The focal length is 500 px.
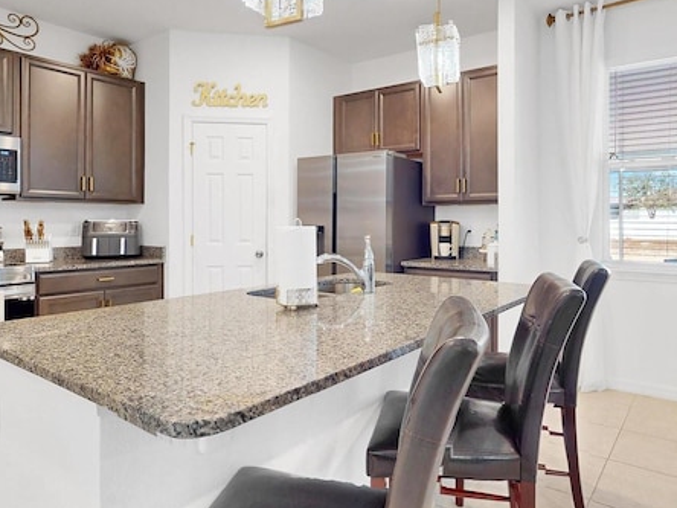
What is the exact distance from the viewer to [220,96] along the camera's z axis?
402cm

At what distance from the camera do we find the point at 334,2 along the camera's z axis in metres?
3.38

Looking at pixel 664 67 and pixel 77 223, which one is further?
pixel 77 223

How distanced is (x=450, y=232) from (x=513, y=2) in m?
1.71

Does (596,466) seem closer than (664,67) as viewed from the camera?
Yes

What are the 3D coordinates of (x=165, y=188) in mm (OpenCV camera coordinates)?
(-1363, -531, 4051)

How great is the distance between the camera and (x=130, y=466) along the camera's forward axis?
98cm

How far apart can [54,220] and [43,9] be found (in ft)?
5.05

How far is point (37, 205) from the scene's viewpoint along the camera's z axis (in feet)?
12.9

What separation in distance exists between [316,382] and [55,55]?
4.06 meters

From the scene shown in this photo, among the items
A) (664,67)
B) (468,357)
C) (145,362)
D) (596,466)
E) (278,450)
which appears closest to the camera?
(468,357)

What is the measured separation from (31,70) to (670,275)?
4.56m

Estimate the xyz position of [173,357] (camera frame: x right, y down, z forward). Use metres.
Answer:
(-0.35, 0.22, 1.13)

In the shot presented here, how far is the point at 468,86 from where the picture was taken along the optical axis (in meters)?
3.64

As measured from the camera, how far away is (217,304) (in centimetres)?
185

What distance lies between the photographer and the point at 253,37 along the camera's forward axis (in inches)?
159

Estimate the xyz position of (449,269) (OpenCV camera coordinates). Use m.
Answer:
(0.80, 0.10, 3.56)

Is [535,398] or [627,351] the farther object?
[627,351]

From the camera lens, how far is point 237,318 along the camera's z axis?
159 centimetres

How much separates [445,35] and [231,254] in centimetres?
261

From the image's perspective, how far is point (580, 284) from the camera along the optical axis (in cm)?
195

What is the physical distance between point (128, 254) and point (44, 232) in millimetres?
616

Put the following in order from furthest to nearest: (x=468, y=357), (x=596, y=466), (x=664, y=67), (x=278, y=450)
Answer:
(x=664, y=67)
(x=596, y=466)
(x=278, y=450)
(x=468, y=357)
